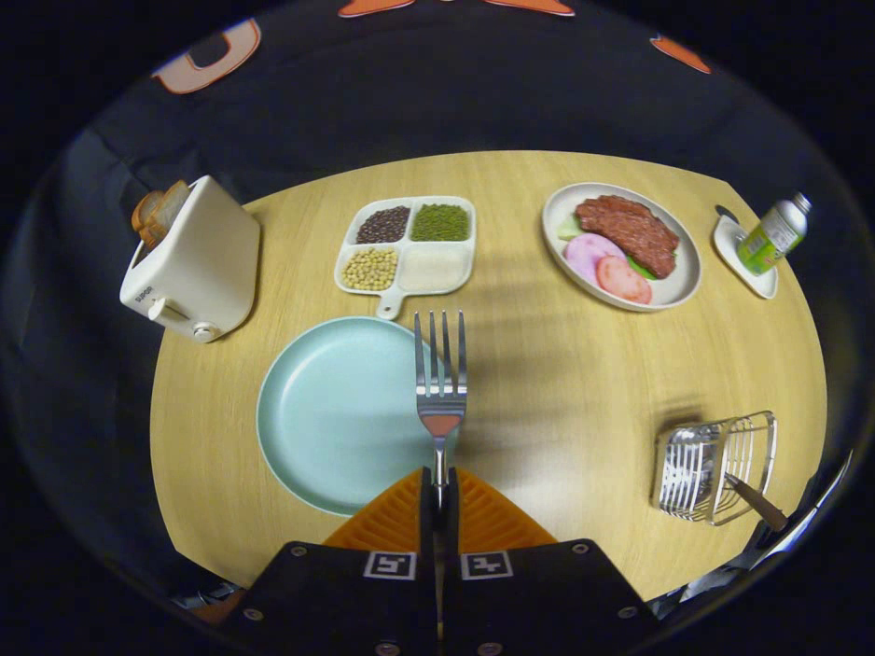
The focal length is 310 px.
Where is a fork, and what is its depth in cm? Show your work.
Pixel: (435, 416)
Endpoints: (417, 411), (465, 409)
Size in pixels = √((465 − 417)² + (411 − 409)²) = 48 px
True size ≈ 2.4 cm
Distance = focal length × true size / size in pixels = 310 × 2.4 / 48 = 15.5 cm
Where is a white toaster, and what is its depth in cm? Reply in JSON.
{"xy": [190, 278], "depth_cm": 24.0}
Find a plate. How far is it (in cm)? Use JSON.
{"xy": [675, 287], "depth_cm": 26.5}
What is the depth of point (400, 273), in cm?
32.5
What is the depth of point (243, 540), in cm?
24.2
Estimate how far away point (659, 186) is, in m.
0.341
